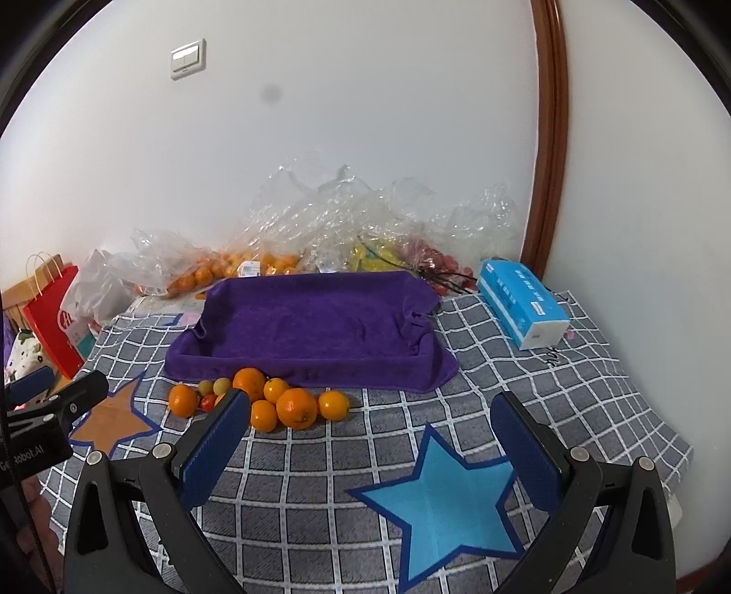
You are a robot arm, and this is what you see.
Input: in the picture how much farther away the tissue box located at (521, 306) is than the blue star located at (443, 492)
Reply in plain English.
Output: Taking the blue star located at (443, 492) as the reference, the tissue box located at (521, 306) is farther away by 14.0 centimetres.
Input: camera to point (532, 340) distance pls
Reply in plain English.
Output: Seen from the camera, point (532, 340) lies at a depth of 34.5 centimetres.
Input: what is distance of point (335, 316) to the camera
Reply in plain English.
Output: From the viewpoint of this photo, point (335, 316) is 42.7 centimetres away.
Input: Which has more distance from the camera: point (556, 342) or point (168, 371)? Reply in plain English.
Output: Between point (168, 371) and point (556, 342), the one lying at greater depth is point (556, 342).
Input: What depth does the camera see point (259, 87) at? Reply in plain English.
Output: The range from the camera to point (259, 87) is 39.0 centimetres.
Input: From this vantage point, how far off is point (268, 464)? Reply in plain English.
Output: Point (268, 464) is at a depth of 23.6 centimetres.
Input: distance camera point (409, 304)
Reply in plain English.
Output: The z-distance from the camera to point (409, 304) is 41.1 centimetres.
